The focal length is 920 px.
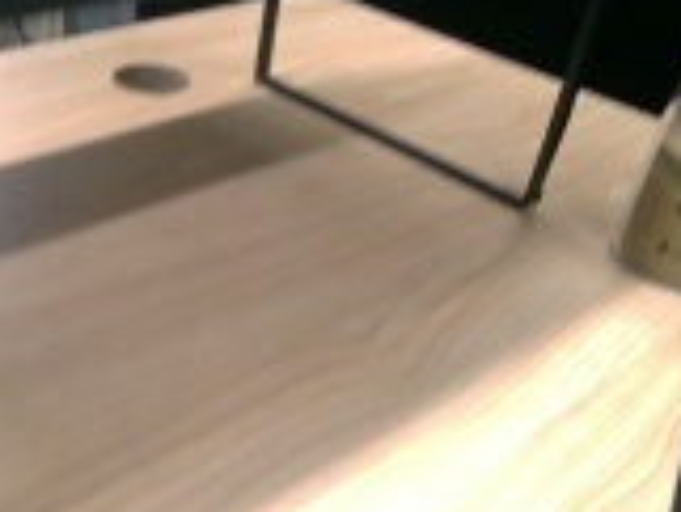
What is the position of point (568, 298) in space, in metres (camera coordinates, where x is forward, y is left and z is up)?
(0.538, -0.120, -0.024)

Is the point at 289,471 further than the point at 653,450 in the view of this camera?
No

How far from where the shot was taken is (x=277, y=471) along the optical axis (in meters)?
0.369

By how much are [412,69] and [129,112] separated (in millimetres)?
276

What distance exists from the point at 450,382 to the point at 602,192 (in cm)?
27.1

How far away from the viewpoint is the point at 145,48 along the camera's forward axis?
2.483ft

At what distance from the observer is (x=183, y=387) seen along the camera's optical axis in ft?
1.314

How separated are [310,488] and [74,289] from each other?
0.538 feet

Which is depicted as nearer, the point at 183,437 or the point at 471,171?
the point at 183,437

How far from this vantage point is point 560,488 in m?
0.400

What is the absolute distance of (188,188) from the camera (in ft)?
1.847

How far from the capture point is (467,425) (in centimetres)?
42.3

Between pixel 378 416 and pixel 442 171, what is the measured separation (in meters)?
0.272

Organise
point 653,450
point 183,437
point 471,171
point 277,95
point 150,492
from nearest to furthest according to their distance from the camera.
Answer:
point 150,492 → point 183,437 → point 653,450 → point 471,171 → point 277,95

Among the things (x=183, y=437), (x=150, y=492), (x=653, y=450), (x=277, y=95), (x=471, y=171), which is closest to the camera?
(x=150, y=492)

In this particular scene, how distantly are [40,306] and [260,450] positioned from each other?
0.443 feet

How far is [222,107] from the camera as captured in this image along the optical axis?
680 millimetres

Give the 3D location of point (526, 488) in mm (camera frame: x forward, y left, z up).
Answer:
(395, -74, -96)

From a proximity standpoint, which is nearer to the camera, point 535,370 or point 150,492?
point 150,492

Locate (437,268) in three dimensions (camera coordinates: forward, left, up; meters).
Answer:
(0.537, -0.051, -0.008)

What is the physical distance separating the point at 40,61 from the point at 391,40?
1.087 ft

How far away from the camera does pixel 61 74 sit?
680mm

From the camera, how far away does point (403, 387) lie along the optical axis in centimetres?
43.6
